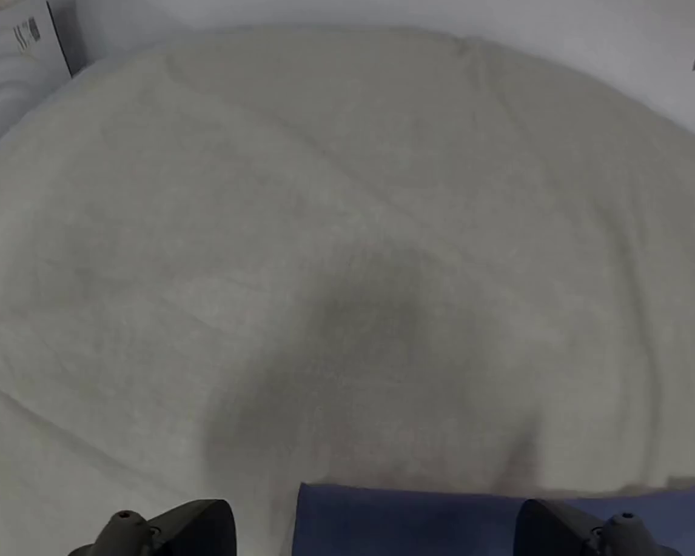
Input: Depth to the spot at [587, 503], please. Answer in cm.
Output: In camera coordinates, the spot at [587, 503] has a depth of 10.3 cm.
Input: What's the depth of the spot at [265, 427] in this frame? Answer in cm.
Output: The spot at [265, 427] appears at a camera distance of 13.1 cm.
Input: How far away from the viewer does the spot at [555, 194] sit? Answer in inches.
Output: In this image, the depth of the spot at [555, 194] is roughly 9.1 in.
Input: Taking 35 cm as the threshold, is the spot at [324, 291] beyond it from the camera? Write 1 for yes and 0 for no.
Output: 0
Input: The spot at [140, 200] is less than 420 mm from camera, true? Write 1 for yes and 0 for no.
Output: 1
